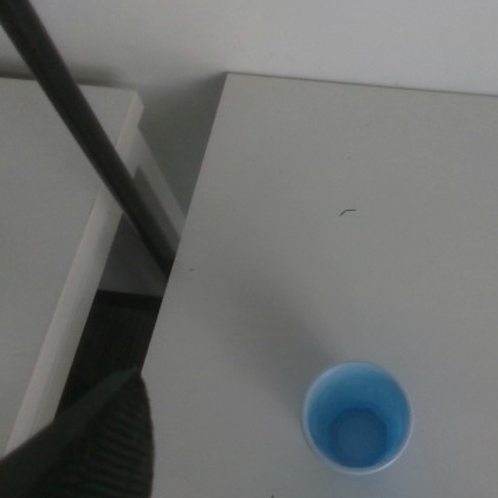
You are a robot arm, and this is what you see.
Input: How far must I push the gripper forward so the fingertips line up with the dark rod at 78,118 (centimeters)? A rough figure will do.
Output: 33 centimeters.
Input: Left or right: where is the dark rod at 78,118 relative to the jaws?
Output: Left.
